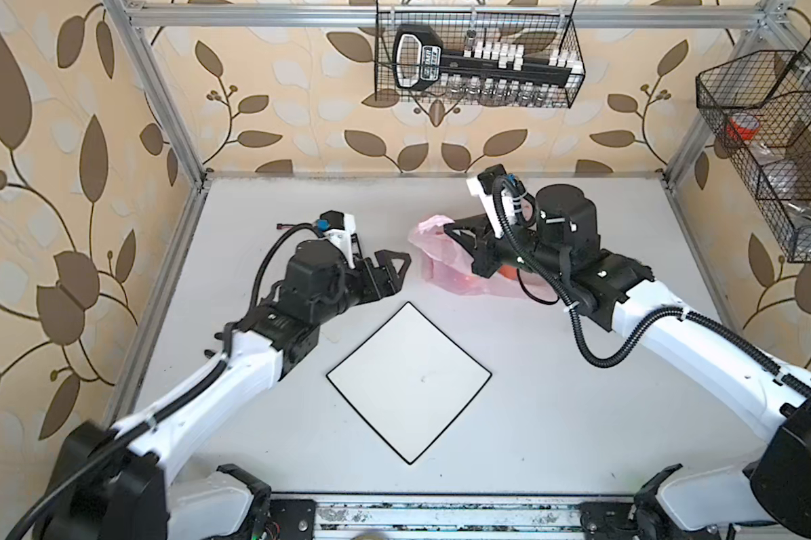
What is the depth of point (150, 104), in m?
1.07
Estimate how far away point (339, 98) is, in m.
1.09
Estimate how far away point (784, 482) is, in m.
0.43
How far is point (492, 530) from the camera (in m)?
0.76
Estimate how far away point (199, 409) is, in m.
0.48
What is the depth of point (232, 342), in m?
0.57
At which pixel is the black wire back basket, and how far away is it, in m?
(441, 49), 0.840 m
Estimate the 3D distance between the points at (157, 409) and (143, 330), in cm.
63.1
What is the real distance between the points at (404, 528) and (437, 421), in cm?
16.3
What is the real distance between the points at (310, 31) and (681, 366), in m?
0.85
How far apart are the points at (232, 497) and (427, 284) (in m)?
0.53
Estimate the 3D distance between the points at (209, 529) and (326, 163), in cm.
84.0
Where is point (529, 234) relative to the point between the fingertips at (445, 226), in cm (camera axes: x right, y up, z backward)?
10.5, -1.0, 9.6
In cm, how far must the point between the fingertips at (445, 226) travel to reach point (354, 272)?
15.3
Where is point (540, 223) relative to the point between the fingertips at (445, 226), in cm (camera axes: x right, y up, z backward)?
10.3, 0.3, 15.4
